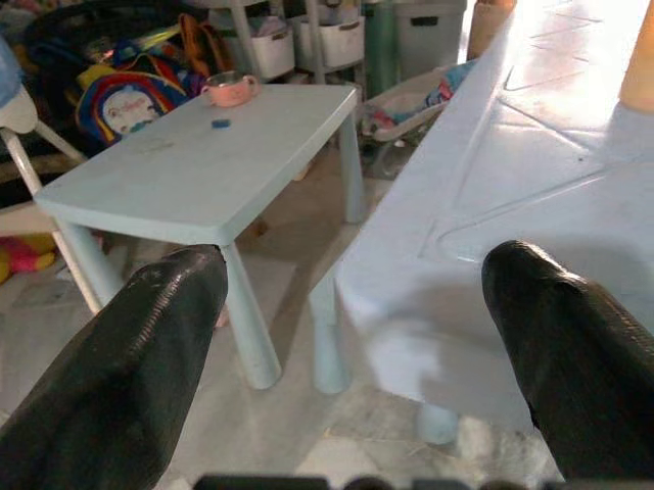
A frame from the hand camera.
Question: What depth would a depth sensor at the camera report for the spot at 455,233? I need it in mm. Format: JSON
Answer: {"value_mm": 174}

Question: Between the spot at 254,209 and the spot at 582,368, what's the distance? I need it in mm. Format: JSON
Answer: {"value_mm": 732}

Question: Compute the norm of the vector from the spot at 508,473 to the spot at 632,78. I need it in mm. Format: JSON
Answer: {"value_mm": 764}

Question: Find the distance between the spot at 506,63 and the camera. I need it in mm. Format: JSON
Answer: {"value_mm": 367}

Question: Work out how far the spot at 377,454 is from the spot at 455,233. I need it in mm. Format: JSON
Answer: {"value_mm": 777}

